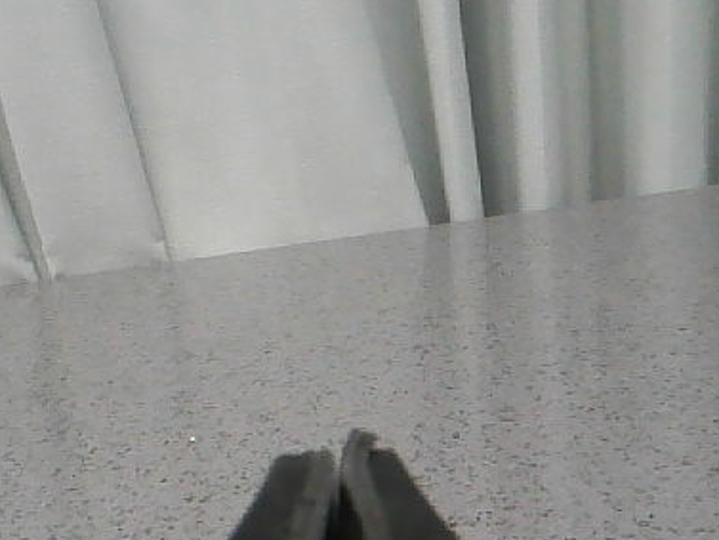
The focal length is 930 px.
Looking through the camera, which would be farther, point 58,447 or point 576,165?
point 576,165

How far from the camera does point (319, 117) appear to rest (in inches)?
26.40

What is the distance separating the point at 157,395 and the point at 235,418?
0.185ft

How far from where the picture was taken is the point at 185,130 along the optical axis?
2.216 feet

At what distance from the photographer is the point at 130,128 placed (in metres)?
0.666

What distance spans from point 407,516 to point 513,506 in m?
0.228

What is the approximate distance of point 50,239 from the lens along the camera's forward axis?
0.671 metres

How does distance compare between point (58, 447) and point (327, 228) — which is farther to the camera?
point (327, 228)

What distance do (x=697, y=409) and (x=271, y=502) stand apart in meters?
0.302

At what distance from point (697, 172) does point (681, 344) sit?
1.096ft

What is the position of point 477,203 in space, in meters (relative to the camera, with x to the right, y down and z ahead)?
(0.090, -0.051, 0.714)

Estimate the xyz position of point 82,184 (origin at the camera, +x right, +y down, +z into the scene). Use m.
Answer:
(-0.196, -0.061, 0.661)

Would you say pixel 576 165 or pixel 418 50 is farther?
pixel 576 165

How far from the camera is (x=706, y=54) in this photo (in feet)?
2.334

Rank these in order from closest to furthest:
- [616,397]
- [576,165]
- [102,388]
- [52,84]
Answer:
[616,397], [102,388], [52,84], [576,165]

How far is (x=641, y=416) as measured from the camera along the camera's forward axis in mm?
367

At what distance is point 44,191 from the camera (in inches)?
25.95

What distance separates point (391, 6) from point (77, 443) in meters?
0.406

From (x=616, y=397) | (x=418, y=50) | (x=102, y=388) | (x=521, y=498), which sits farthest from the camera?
(x=418, y=50)

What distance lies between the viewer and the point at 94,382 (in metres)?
0.470

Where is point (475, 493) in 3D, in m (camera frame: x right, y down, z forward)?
(0.040, 0.078, 0.325)

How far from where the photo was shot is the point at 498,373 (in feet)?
1.391

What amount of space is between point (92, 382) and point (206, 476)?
13.7 cm
